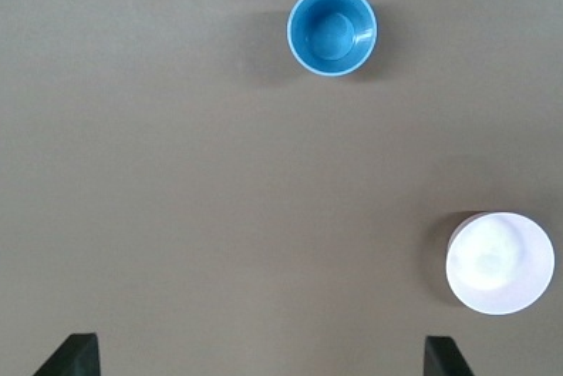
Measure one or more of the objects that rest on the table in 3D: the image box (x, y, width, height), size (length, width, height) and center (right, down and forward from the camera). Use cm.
white round object: [446, 212, 108, 103]; [11.5, 11.5, 2.9]; [25.1, 8.3, 63.5] cm

